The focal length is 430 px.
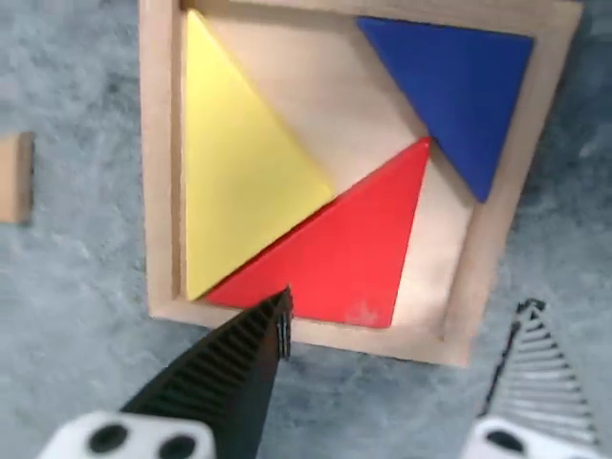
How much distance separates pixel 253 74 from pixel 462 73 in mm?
63

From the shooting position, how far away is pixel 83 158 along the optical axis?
0.514 feet

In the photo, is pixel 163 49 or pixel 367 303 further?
pixel 367 303

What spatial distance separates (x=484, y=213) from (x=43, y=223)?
0.164 metres

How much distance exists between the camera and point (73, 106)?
0.149m

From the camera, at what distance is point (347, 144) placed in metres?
0.142

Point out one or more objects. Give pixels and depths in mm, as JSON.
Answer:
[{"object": "wooden tray", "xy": [157, 191], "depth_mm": 150}]

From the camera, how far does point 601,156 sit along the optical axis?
0.134 meters

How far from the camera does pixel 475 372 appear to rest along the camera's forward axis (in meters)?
0.172

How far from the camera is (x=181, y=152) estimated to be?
0.148 metres

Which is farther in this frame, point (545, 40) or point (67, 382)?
point (67, 382)

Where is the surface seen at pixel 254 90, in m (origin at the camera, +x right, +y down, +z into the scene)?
(-0.016, -0.043, 0.136)

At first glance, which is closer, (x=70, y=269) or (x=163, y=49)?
(x=163, y=49)

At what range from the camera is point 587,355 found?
0.162m

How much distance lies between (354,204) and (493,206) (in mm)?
45

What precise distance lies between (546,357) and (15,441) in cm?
25.8

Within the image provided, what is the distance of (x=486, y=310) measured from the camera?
161 millimetres

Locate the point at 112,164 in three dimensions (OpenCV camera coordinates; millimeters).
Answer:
(-69, -23, 156)
